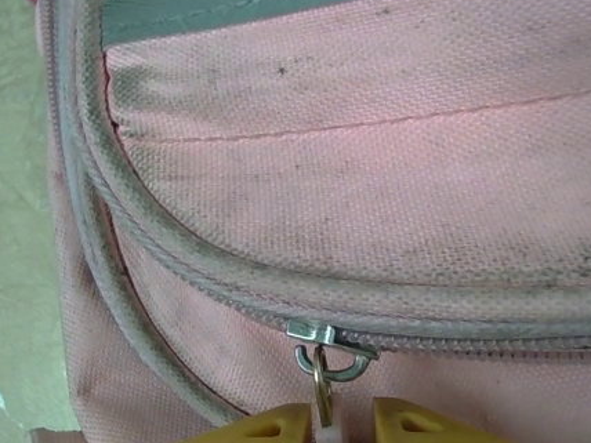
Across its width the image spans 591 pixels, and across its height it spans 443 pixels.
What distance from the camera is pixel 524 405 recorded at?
7.7cm

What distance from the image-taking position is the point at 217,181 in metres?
0.083

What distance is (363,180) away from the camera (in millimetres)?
74

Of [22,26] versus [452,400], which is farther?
[22,26]

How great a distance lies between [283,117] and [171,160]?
19mm

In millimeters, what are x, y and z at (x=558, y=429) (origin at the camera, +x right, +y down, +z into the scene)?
(38, 30, 76)

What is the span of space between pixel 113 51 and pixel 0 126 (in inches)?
6.88

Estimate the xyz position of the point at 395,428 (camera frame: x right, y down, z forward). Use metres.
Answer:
(0.015, 0.030, 0.078)

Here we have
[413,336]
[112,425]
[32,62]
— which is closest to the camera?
[413,336]

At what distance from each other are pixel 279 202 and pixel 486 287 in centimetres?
3.2

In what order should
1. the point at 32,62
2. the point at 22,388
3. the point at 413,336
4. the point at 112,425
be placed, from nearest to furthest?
the point at 413,336, the point at 112,425, the point at 22,388, the point at 32,62

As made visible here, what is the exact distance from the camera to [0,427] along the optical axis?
0.185 metres

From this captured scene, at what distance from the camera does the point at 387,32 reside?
2.92 inches

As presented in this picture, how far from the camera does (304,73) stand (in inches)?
3.05

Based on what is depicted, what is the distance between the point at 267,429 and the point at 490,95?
0.187 ft

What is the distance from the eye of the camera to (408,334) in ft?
0.214

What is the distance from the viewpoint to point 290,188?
8.0cm

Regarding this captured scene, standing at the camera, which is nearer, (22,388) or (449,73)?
(449,73)

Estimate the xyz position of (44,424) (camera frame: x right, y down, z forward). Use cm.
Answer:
(-8.1, 6.6, 18.1)

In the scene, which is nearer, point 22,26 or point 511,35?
point 511,35

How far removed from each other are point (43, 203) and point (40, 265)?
0.025 meters

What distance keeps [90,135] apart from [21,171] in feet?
0.513

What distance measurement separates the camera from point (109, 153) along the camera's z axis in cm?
8.7
